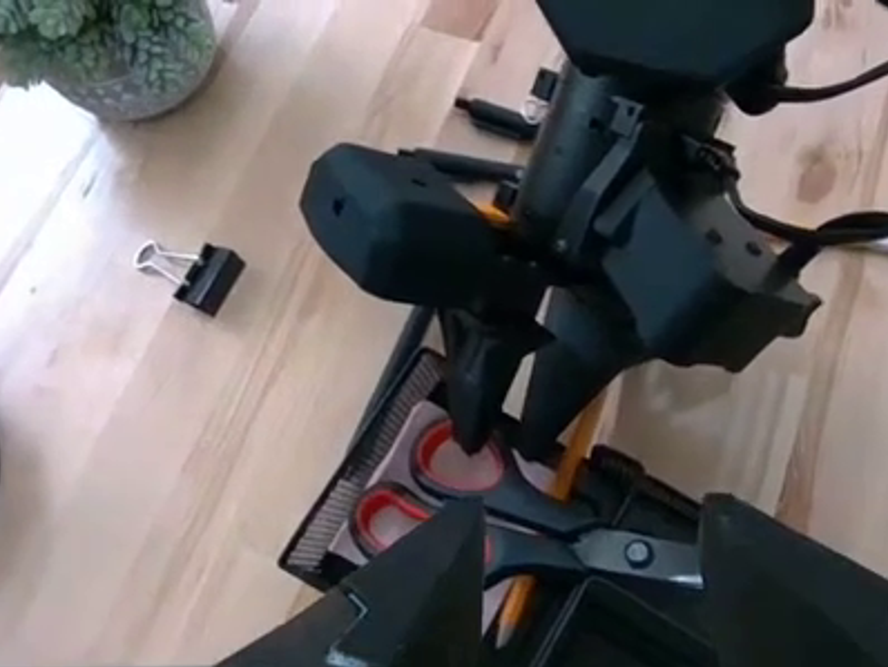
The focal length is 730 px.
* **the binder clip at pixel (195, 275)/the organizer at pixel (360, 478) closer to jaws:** The organizer.
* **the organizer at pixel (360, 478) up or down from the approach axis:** Down.
